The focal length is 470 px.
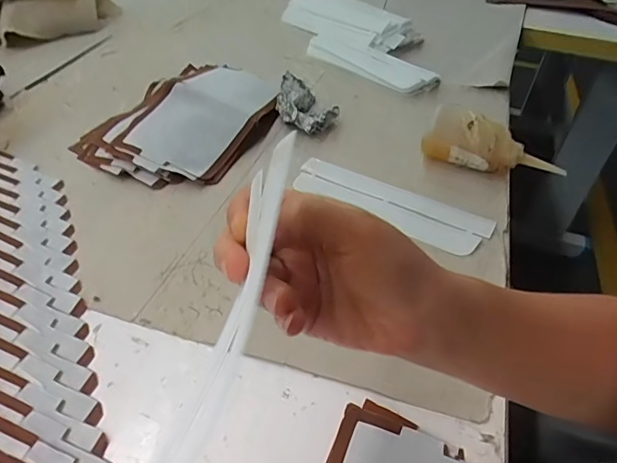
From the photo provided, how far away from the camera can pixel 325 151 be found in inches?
23.87

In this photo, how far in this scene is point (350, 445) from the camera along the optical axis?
12.94 inches

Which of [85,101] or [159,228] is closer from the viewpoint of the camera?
[159,228]

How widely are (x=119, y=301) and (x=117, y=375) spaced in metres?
0.074

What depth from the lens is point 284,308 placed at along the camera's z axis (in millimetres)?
181

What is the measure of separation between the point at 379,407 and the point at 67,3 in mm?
815

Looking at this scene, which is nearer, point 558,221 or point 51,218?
point 51,218

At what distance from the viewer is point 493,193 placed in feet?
1.801

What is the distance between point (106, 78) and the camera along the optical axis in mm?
707

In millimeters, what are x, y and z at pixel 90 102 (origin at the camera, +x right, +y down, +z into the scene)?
(-309, -183, 661)

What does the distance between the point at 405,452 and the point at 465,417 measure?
0.055 meters

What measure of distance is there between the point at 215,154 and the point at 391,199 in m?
0.212

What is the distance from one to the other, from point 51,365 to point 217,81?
1.392 ft

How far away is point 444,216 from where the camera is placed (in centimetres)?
51.2

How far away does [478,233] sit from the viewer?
1.615 ft

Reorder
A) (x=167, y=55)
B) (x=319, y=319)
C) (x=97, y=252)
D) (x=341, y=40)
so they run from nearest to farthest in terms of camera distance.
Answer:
(x=319, y=319) → (x=97, y=252) → (x=341, y=40) → (x=167, y=55)

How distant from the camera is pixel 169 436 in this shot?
335mm

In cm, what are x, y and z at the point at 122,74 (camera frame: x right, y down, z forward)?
(-28.8, -24.4, 72.4)

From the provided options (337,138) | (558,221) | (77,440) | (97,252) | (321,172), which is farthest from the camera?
(558,221)

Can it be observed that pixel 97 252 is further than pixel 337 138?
No

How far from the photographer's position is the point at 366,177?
554 millimetres

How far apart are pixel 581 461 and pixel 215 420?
0.319 meters

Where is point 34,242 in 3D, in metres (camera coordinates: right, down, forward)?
(-0.271, 0.011, 0.461)
